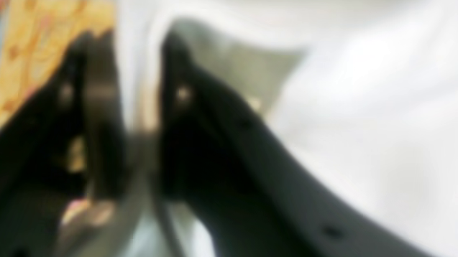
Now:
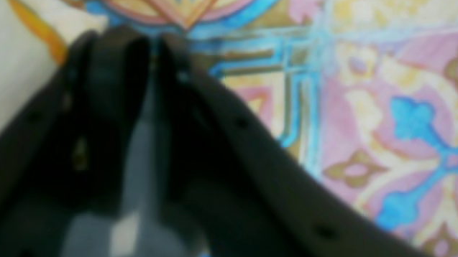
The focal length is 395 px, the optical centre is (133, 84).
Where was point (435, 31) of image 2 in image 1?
out of view
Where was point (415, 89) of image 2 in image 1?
out of view
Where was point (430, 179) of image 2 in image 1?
out of view
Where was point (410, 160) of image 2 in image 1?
out of view
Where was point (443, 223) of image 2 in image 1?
out of view
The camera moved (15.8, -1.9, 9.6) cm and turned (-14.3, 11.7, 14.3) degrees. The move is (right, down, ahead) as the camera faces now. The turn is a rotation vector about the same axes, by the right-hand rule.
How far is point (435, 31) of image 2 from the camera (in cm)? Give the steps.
Match in image 1: out of view, so can't triangulate
Estimated depth ≈ 11.5 cm
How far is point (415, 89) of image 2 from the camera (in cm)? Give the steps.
Match in image 1: out of view, so can't triangulate
Estimated depth ≈ 11.8 cm
